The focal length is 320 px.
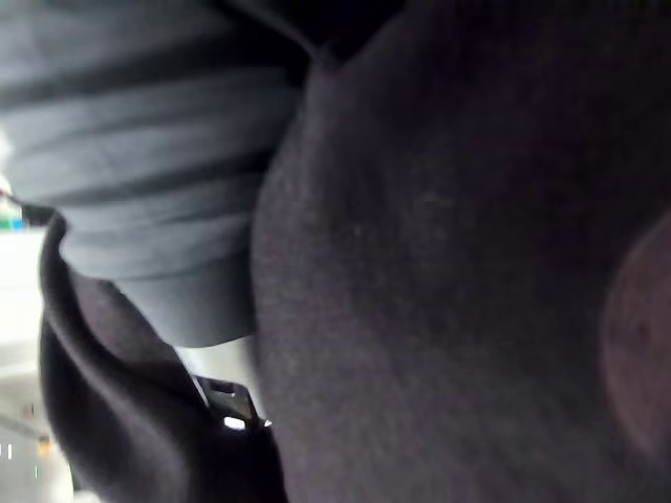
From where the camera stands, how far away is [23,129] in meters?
0.050

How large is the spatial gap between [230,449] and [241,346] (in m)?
0.029

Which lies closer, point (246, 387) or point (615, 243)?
point (615, 243)

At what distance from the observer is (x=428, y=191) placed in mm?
62

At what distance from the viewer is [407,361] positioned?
0.065 meters

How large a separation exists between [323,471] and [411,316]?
3.7cm

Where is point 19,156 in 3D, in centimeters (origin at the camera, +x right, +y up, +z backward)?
(-5.5, 1.9, -5.6)

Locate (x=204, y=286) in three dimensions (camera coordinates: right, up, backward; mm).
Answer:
(-24, -4, -62)

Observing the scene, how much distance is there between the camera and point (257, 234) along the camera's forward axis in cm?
6.3

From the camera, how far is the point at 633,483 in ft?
0.130

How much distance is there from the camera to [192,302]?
0.206 feet

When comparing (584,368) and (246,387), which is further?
(246,387)

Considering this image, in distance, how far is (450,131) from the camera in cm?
5.9

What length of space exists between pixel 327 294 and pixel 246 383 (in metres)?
0.028

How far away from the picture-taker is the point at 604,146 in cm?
5.5

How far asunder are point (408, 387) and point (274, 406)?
0.030 meters

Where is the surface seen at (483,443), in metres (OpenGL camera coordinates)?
(0.030, -0.034, -0.060)

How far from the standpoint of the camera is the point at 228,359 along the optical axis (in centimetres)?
7.0

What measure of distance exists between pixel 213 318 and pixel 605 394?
6.5 centimetres

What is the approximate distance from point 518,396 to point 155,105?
78 millimetres
